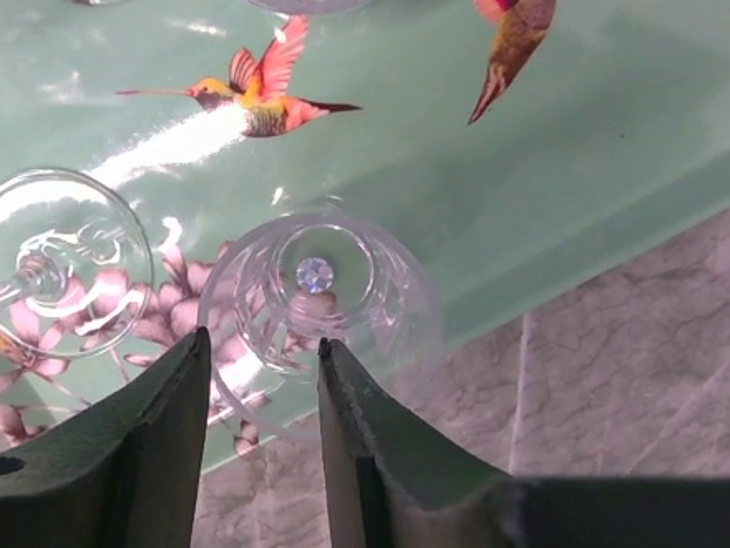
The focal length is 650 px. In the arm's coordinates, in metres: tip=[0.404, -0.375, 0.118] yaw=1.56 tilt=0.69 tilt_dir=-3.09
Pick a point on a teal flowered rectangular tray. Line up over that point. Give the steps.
Teal flowered rectangular tray: at (666, 102)
Where the gripper would land: (289, 274)
Error right in the image ≈ 0.126 m
Error up in the image ≈ 0.063 m
Image right, in the arm's axes = (cos(yaw), sin(yaw)) = (cos(1.56), sin(1.56)) = (0.011, 1.000)
Image up, in the arm's axes = (-sin(yaw), cos(yaw)) = (-1.000, 0.011)
Move = error right × image right + error up × image up = 0.126 × (0.011, 1.000) + 0.063 × (-1.000, 0.011) = (-0.062, 0.127) m
New position = tip + move = (0.404, -0.375) + (-0.062, 0.127) = (0.342, -0.248) m
Distance to move = √((-0.062)² + 0.127²) = 0.141 m
Already lined up (within 0.02 m)? 0.141 ≥ 0.02, so no
